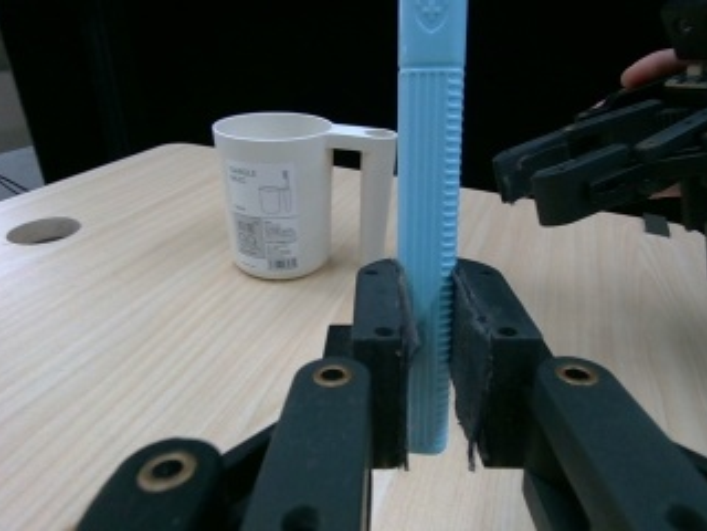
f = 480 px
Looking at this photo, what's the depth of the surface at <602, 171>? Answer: 0.185 m
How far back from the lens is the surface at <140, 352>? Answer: 0.267 m
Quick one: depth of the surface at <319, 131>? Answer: 0.327 m
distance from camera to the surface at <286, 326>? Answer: 0.290 m
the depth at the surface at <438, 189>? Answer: 0.082 m
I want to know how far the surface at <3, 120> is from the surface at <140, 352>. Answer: 1.601 m
